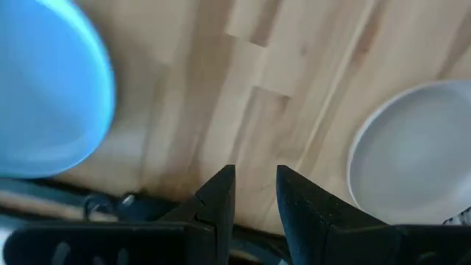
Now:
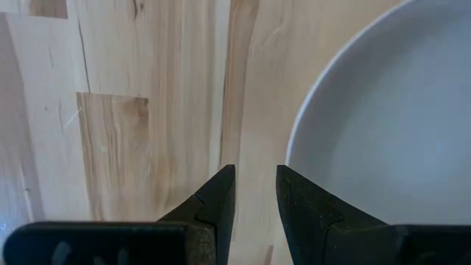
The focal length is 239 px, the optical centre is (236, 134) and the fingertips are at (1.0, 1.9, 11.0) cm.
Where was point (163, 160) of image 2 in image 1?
[285, 132]
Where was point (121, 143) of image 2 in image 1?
[266, 118]
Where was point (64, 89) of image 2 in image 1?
[247, 84]
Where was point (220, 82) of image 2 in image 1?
[328, 99]
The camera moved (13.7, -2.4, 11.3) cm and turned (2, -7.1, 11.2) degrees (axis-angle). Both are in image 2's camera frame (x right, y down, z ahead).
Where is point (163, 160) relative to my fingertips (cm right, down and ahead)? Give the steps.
In image 1: (285, 132)
Lens distortion: small
With the camera's turn undone = (285, 132) rotated by (-2, 7.1, -11.2) degrees = (316, 128)
Parallax in x = 316 − 163 = 153 px
Pixels from centre = 316 − 236 = 80 px
Depth = (focal length × move right − pixels from centre × move ahead) ÷ parallax = (239 × 13.7 − 80 × 11.3) ÷ 153 = (3274.3 − 904) ÷ 153 = 2370.3 ÷ 153 = 15.5 cm
Right of the camera = (x − centre x) × depth ÷ focal length = (163 − 236) × 15.5 ÷ 239 = -4.7 cm
Down from the camera = (y − centre y) × depth ÷ focal length = (160 − 134) × 15.5 ÷ 239 = 1.7 cm
From the fingertips = (right, down, depth) − fingertips = (-4.7, 1.7, 15.5) − (1.0, 1.9, 11.0) = (-5.7, -0.2, 4.5) cm
If I closed now, would that point be between the fingertips? no
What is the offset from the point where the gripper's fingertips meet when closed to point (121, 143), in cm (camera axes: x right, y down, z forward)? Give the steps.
In image 1: (266, 118)
Lens distortion: small
With the camera's turn undone = (266, 118) rotated by (-2, 7.1, -11.2) degrees = (293, 117)
Parallax in x = 293 − 121 = 172 px
Pixels from centre = 293 − 236 = 57 px
Depth = (focal length × move right − pixels from centre × move ahead) ÷ parallax = (239 × 13.7 − 57 × 11.3) ÷ 172 = (3274.3 − 644.1) ÷ 172 = 2630.2 ÷ 172 = 15.3 cm
Right of the camera = (x − centre x) × depth ÷ focal length = (121 − 236) × 15.3 ÷ 239 = -7.4 cm
Down from the camera = (y − centre y) × depth ÷ focal length = (143 − 134) × 15.3 ÷ 239 = 0.6 cm
From the fingertips = (right, down, depth) − fingertips = (-7.4, 0.6, 15.3) − (1.0, 1.9, 11.0) = (-8.4, -1.3, 4.3) cm
If I closed now, would that point be between the fingertips? no
